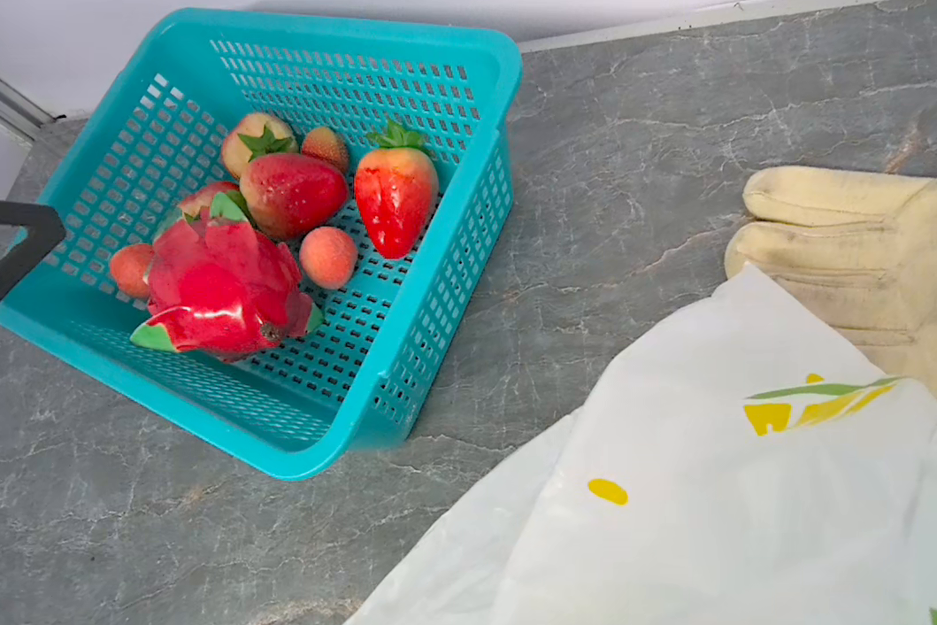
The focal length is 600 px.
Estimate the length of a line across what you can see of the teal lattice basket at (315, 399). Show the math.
Physical size: about 26.2 cm
Edges: (176, 423), (358, 20)
Apparent size = sqrt((358 - 176)^2 + (423 - 20)^2) = 442 px
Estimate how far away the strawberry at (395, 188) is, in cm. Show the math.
Physical size: about 8.0 cm
Edges: (371, 237), (422, 134)
Apparent size = sqrt((422 - 371)^2 + (237 - 134)^2) = 115 px
Distance from the camera = focal length * physical size / apparent size = 600 * 8.0 / 115 = 41.7 cm
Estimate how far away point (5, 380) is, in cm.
56.0
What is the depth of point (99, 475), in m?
0.48
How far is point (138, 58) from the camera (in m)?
0.47
